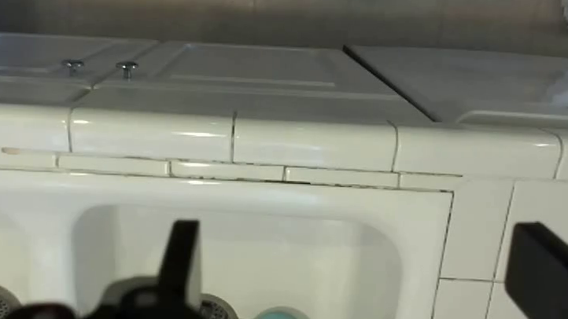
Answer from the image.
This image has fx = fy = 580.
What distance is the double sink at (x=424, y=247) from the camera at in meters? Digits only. 0.597
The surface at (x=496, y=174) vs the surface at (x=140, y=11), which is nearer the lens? surface at (x=496, y=174)
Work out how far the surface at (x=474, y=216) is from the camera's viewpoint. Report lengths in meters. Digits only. 0.588
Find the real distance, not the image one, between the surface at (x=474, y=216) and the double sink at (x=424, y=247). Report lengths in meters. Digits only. 0.058
